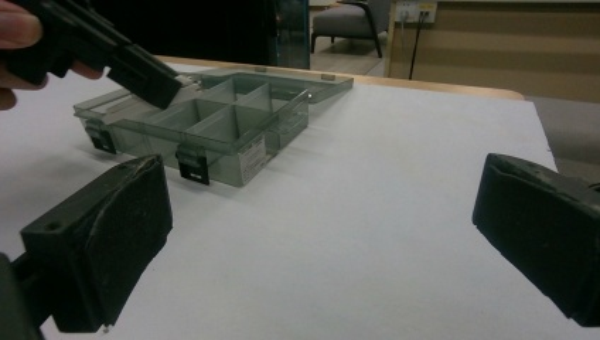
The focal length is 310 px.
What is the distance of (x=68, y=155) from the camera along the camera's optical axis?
300 mm

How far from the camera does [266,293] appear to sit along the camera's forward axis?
161 mm

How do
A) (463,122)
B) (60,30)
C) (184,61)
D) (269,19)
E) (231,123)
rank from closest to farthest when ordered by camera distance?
(60,30) → (231,123) → (463,122) → (184,61) → (269,19)

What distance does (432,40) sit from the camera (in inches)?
53.98

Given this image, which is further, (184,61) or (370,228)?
(184,61)

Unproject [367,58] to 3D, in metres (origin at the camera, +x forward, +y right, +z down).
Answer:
(3.044, 0.671, -1.098)

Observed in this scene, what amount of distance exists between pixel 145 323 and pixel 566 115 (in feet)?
9.315

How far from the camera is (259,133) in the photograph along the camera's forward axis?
0.242 m

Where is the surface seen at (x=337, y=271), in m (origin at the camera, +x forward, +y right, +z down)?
(0.171, 0.021, 0.057)

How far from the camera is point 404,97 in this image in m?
0.390

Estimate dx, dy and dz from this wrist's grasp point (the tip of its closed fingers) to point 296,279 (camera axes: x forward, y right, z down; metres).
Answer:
(0.055, -0.010, 0.053)

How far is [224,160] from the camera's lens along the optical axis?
232 millimetres

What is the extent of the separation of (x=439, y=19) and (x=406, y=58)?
8.03 inches

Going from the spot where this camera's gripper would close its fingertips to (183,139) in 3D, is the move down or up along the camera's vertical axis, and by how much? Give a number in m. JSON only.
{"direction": "up", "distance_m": 0.030}

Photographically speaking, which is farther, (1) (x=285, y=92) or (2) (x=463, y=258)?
(1) (x=285, y=92)

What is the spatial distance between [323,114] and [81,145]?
260 mm

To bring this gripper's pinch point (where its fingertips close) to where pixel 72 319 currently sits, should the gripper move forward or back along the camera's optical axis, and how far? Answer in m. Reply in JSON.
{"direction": "back", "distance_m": 0.053}

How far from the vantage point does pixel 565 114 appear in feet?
7.161

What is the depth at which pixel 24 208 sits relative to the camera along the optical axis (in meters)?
0.232

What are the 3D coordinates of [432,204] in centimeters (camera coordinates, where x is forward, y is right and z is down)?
(21.5, 9.3, 2.5)

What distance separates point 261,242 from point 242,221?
24mm

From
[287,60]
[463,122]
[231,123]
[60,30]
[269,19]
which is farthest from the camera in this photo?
[287,60]

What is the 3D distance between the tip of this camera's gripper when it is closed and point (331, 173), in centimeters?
14.3

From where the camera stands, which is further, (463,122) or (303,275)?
(463,122)

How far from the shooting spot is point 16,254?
191mm

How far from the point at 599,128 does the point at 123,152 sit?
106.20 inches

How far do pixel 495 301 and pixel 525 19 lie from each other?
1.473 metres
